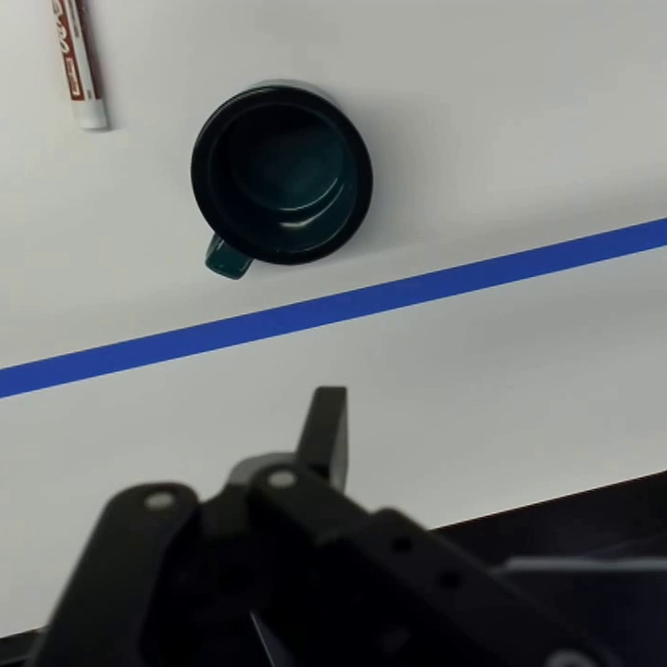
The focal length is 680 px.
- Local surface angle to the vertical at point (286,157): 90 deg
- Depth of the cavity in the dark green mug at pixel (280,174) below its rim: 8 centimeters
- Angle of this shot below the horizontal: 63 deg
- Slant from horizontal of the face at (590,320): 0 deg
